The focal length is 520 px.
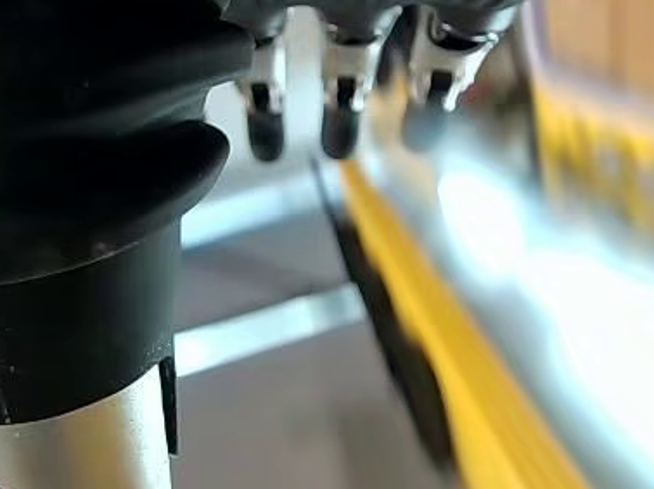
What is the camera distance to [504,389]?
56.6 centimetres

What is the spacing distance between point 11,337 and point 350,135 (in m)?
0.15

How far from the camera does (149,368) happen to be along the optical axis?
7.1 centimetres

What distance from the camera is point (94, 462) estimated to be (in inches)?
2.71

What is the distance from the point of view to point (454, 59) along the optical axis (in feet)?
0.47

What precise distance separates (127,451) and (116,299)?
0.03 meters

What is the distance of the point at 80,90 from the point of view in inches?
1.84

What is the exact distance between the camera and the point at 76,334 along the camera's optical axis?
6.0 cm

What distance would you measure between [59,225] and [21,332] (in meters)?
0.02

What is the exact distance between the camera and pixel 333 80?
0.16 m

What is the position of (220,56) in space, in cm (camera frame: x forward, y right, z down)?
(5.8, -1.2, -2.2)

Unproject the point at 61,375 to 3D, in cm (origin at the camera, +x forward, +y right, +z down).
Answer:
(6.1, -3.2, 1.6)

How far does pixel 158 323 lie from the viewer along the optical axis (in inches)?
2.72

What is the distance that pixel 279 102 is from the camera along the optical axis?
0.493 feet

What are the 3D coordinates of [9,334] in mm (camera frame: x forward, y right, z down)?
(56, -36, 10)

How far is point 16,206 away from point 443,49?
0.12 metres

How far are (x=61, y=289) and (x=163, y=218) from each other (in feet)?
0.04
